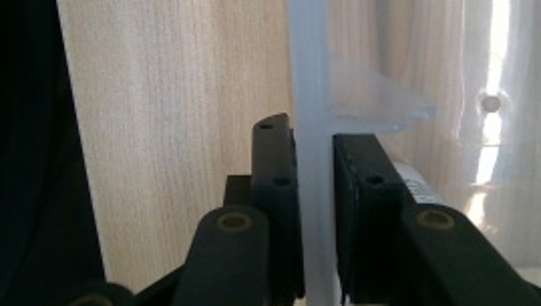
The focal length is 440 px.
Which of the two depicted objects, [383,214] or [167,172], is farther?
[167,172]

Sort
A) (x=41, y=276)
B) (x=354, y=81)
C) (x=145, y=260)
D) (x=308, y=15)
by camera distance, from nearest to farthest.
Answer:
(x=308, y=15)
(x=354, y=81)
(x=145, y=260)
(x=41, y=276)

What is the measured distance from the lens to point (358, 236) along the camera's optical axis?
0.077m

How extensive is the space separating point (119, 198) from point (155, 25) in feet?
0.231

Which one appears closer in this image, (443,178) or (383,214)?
(383,214)

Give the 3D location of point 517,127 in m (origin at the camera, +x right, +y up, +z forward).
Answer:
(0.094, 0.010, 0.166)

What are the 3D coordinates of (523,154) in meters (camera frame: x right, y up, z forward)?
(0.098, 0.000, 0.169)

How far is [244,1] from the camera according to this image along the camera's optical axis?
152mm

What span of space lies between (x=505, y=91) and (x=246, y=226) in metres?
0.134

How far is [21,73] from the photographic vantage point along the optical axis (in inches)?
8.12

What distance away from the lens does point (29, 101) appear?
213 millimetres

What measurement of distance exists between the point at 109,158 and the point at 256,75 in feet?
0.217

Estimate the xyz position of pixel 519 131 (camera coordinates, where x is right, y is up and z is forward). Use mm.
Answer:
(95, 8, 166)

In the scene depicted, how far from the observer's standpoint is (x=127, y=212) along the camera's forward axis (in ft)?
0.586

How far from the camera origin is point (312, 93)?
6.6 centimetres

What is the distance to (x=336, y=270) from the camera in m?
0.081

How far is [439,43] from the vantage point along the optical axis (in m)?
0.156

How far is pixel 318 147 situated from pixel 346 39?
96 mm

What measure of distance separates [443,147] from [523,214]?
45mm

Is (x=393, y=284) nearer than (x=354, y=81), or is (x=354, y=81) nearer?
(x=393, y=284)

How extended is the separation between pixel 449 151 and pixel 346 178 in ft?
0.345

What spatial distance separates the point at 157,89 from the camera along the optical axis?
0.533 ft

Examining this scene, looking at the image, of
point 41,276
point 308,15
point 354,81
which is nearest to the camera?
point 308,15
